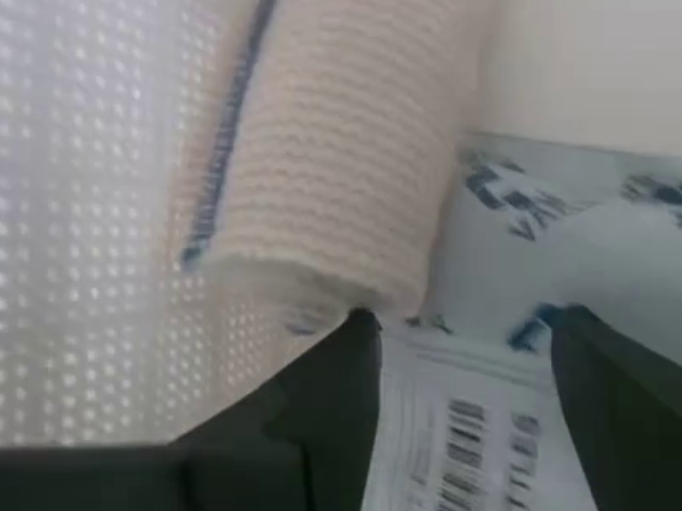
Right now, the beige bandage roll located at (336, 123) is 5.4 cm from the gripper tips.
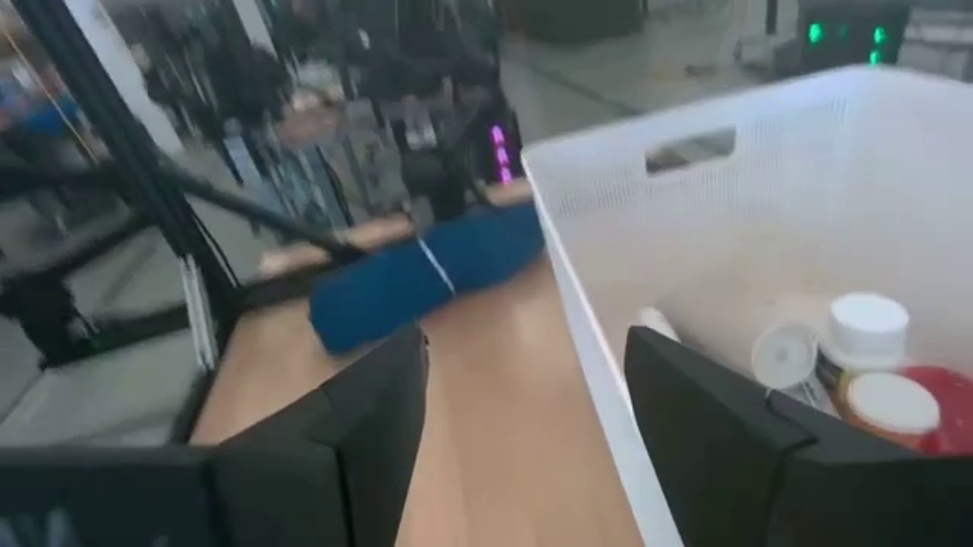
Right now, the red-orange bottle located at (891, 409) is 33.5 cm from the gripper tips.
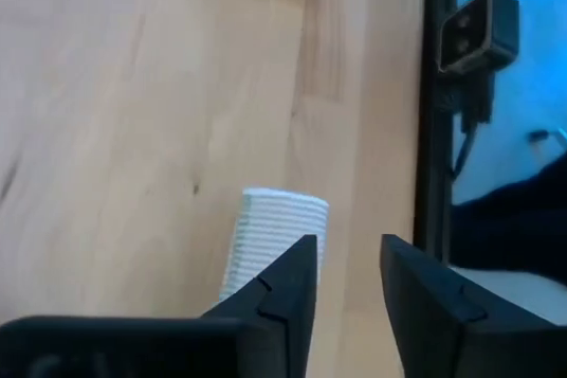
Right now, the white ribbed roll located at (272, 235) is 6.0 cm from the gripper tips.
